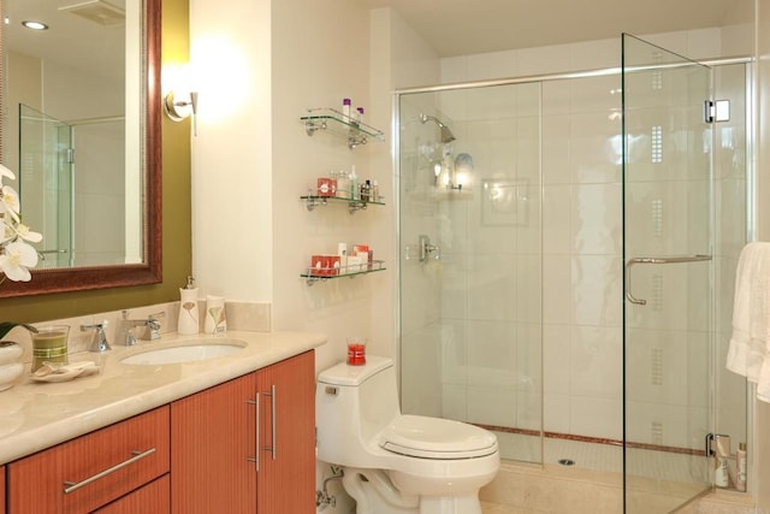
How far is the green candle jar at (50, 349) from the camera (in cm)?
133.8
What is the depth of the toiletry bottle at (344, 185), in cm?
249.4
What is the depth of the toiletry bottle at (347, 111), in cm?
249.1
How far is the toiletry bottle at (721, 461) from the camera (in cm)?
254.9
